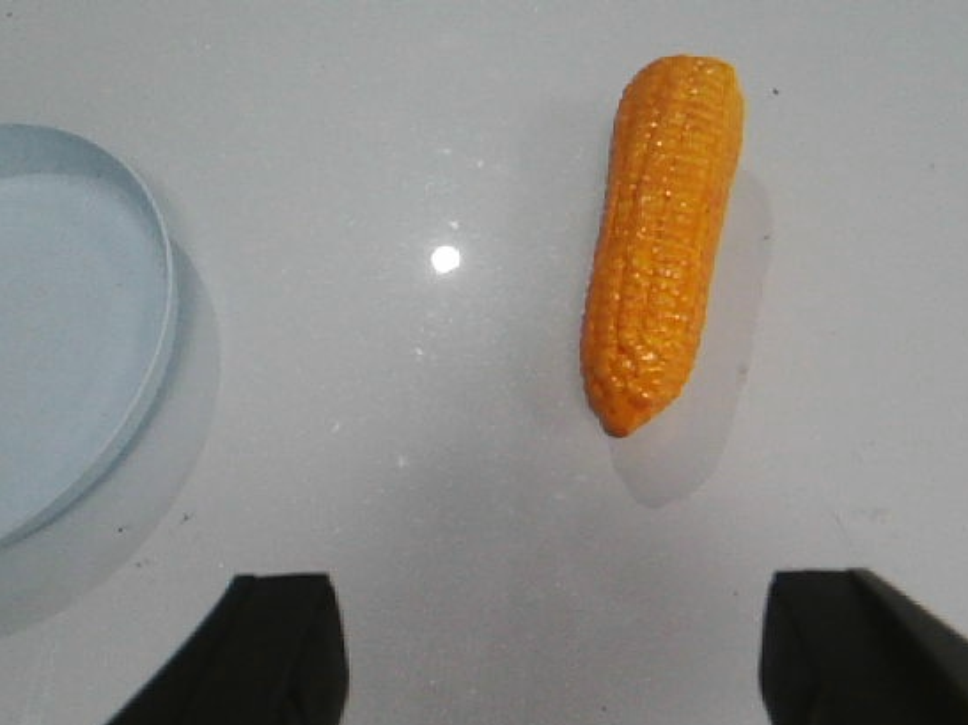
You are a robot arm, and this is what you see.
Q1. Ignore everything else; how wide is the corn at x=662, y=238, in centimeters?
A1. 3.8 cm.

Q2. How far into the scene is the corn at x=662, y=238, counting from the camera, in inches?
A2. 10.9 in.

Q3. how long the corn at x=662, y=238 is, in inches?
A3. 5.1 in.

